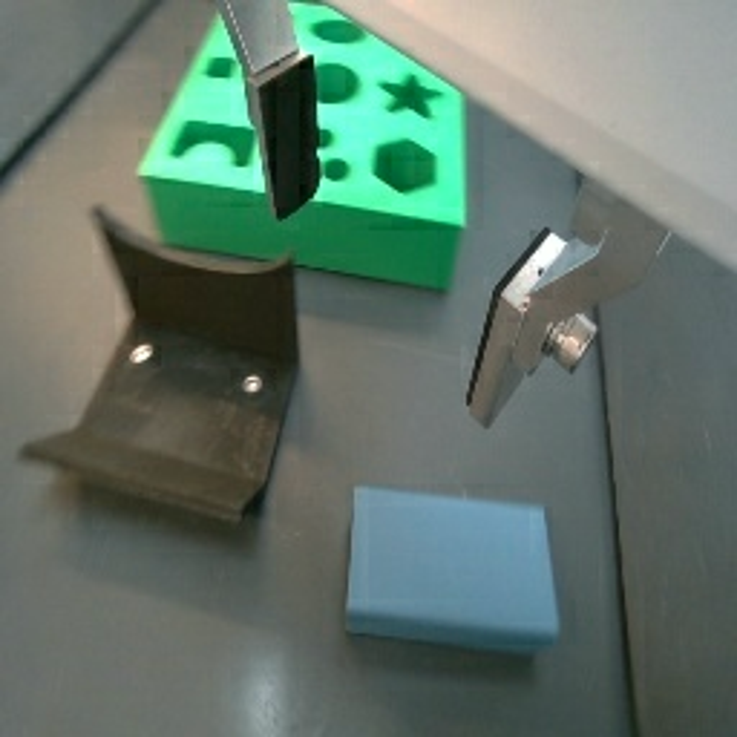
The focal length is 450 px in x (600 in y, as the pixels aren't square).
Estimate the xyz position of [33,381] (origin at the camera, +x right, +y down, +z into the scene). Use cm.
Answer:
(-21.2, 0.6, 28.8)

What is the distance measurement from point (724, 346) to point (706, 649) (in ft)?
0.421

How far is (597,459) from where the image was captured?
0.286 m

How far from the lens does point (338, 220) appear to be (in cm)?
31.7

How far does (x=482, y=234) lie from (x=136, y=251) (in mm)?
263

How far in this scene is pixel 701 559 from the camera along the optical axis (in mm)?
221

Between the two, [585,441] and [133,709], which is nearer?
[133,709]

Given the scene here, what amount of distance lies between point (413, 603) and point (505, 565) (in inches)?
1.92

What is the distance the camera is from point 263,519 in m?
0.257

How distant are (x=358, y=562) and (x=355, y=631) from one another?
30 millimetres

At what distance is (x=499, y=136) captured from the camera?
1.461 ft

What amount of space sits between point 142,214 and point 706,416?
40.7 centimetres

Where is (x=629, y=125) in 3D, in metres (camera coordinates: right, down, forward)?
(0.038, -0.026, 0.062)

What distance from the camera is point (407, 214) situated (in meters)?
0.307

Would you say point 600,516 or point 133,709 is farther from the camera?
point 600,516

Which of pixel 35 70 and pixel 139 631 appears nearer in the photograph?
pixel 139 631

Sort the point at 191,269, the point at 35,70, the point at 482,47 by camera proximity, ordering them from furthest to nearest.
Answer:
1. the point at 35,70
2. the point at 191,269
3. the point at 482,47

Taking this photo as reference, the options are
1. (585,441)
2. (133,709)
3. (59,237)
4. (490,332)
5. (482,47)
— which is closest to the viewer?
(482,47)

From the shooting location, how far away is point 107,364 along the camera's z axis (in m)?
0.295

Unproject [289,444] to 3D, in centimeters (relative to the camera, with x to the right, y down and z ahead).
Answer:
(-4.4, 3.5, 27.9)

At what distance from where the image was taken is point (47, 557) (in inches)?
9.45

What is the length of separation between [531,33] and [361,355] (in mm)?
250

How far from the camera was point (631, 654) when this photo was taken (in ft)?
0.743
